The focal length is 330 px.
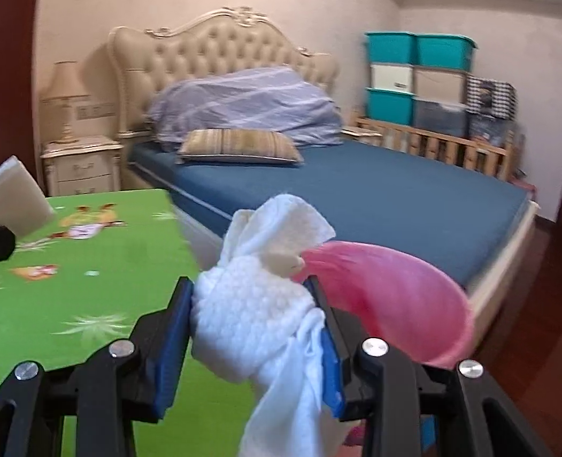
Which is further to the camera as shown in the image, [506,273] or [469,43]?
[469,43]

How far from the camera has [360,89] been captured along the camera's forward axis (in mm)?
3343

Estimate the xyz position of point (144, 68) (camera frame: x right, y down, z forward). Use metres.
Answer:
(-0.865, -1.024, 1.815)

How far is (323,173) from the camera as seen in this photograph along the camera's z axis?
1.422 metres

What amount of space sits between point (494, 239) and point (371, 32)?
3.000 meters

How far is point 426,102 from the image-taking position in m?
2.838

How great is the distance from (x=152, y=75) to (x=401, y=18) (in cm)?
346.9

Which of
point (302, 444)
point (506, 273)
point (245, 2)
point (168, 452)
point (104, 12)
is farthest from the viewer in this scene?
point (245, 2)

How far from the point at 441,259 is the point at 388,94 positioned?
9.507 ft

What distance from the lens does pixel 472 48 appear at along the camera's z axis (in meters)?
2.476

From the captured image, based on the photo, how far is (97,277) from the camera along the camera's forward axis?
0.346 metres

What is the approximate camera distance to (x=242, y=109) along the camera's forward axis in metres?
1.838

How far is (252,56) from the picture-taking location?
228.4 cm

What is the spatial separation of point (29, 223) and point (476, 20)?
4.322 m

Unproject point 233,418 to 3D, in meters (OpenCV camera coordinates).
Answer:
(-0.031, 0.140, 0.213)

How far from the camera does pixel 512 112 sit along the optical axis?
91.77 inches

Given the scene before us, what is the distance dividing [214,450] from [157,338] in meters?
0.160

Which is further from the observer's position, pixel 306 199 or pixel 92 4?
pixel 92 4

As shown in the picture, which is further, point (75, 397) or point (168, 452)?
point (168, 452)

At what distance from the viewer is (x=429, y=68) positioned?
8.899ft

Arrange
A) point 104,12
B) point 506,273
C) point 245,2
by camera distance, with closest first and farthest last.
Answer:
point 506,273 < point 104,12 < point 245,2

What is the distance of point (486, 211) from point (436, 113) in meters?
2.065

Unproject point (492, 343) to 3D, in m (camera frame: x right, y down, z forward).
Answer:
(1.022, 0.561, 1.280)
